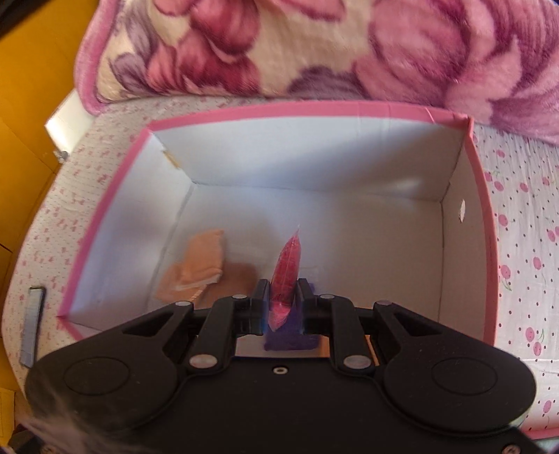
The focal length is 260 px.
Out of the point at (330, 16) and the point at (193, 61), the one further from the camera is the point at (193, 61).
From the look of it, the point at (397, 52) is 8.0 inches from the camera.
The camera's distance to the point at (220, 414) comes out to 1.6 inches.
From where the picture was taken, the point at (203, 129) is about 8.3 inches away.
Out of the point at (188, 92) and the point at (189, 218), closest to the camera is the point at (189, 218).
